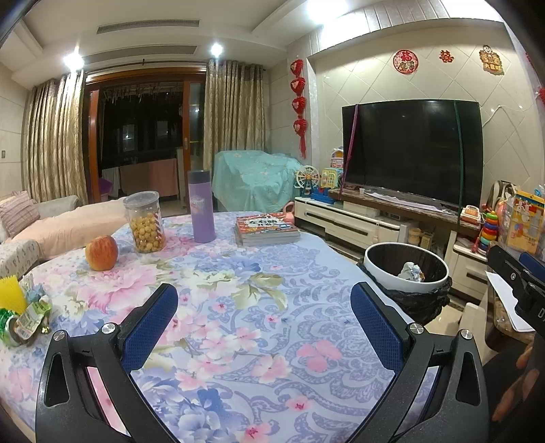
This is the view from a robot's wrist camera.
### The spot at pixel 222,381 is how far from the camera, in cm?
17.6 centimeters

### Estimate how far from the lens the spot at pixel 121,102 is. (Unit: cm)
248.7 centimeters

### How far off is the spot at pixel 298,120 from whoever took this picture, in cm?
214.2 centimeters

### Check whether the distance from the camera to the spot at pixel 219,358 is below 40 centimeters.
Yes

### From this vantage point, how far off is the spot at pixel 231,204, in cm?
222.0 centimeters

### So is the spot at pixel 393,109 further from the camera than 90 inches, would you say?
No

